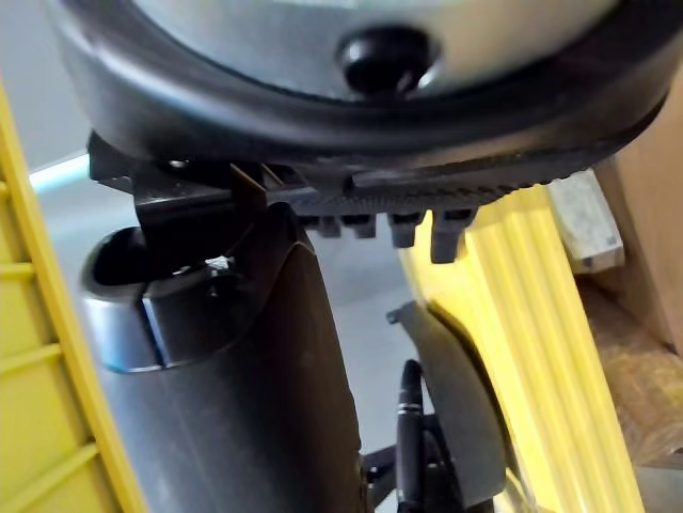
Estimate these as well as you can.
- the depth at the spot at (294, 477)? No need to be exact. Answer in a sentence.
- That's 7 cm.
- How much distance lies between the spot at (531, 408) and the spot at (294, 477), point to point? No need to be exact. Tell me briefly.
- ~14 cm
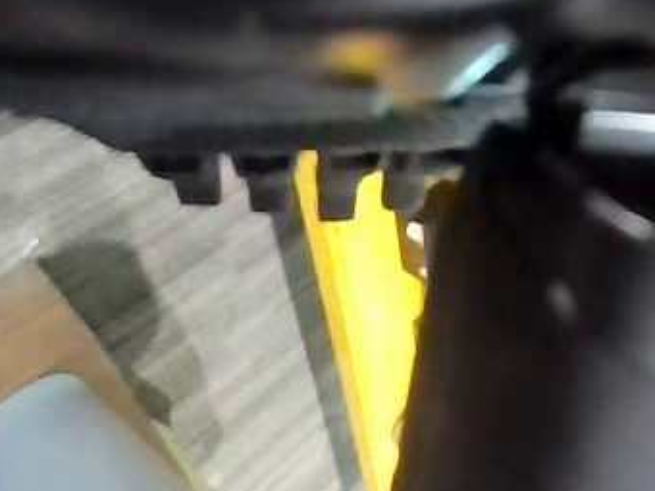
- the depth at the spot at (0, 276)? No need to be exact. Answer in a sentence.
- That's 70 cm.
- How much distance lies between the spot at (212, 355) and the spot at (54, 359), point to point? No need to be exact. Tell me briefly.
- ~55 cm
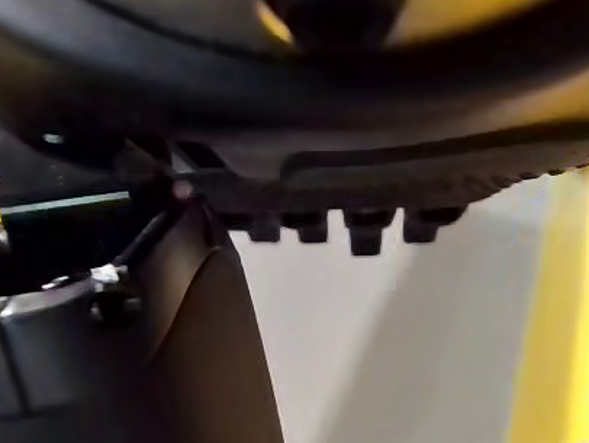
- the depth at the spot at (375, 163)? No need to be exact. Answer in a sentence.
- That's 7 cm.
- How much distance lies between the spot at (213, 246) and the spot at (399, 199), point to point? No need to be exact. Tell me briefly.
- ~3 cm
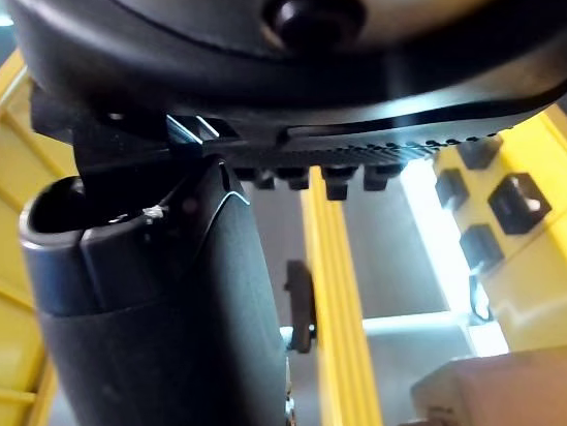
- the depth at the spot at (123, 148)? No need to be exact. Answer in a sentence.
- That's 7 cm.
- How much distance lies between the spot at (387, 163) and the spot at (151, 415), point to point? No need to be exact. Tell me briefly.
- ~9 cm
